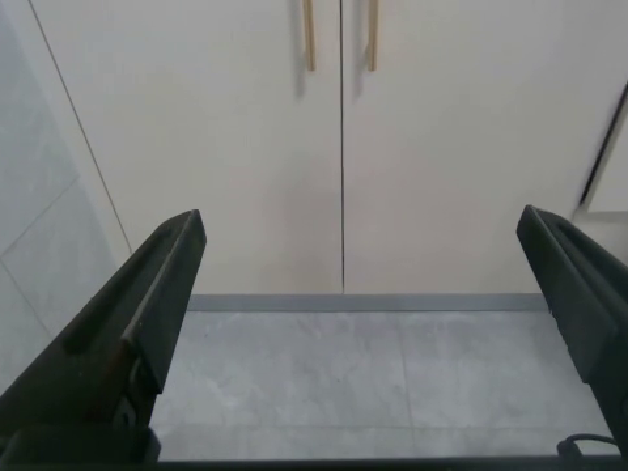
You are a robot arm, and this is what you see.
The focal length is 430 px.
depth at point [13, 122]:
59 centimetres.
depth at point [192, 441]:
77 centimetres.
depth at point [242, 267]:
86 centimetres.
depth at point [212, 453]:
75 centimetres.
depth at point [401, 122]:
65 centimetres.
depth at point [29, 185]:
62 centimetres.
